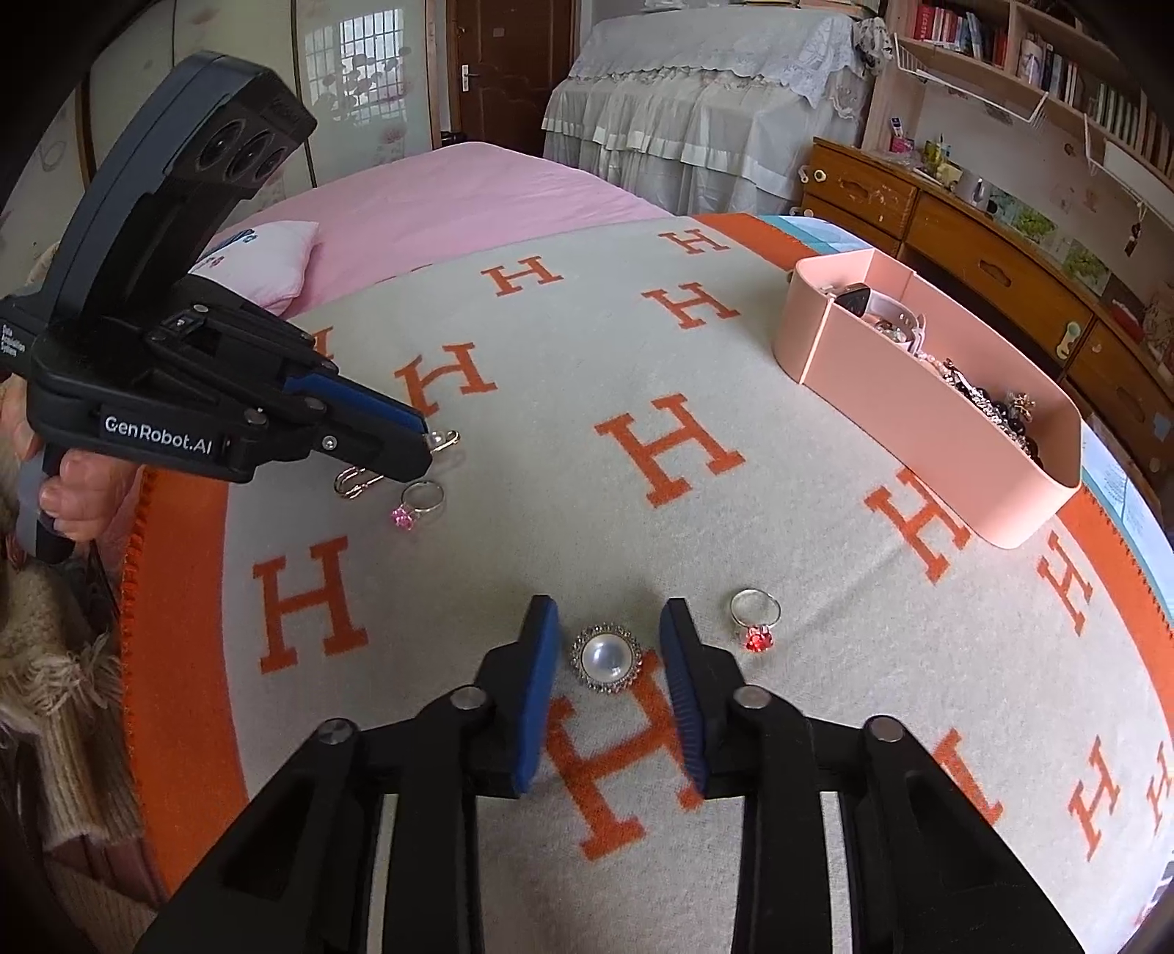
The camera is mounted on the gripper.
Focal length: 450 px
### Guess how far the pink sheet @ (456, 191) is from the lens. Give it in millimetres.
around 835 millimetres

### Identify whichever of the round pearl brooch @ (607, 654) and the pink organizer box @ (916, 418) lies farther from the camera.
the pink organizer box

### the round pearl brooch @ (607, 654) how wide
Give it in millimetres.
around 20 millimetres

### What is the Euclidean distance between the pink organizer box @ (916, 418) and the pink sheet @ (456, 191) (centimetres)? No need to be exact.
around 109 centimetres

